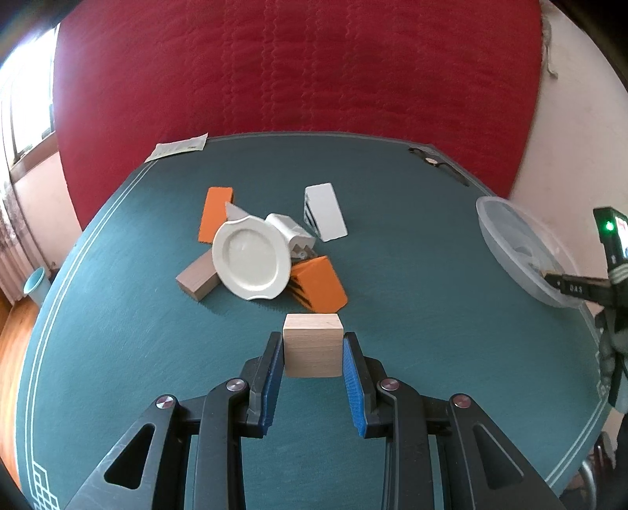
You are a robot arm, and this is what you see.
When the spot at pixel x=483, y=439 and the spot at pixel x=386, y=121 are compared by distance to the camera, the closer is the spot at pixel x=483, y=439.
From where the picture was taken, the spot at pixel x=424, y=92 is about 19.1 inches away.
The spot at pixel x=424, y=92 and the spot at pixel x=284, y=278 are 27.1 inches apart.
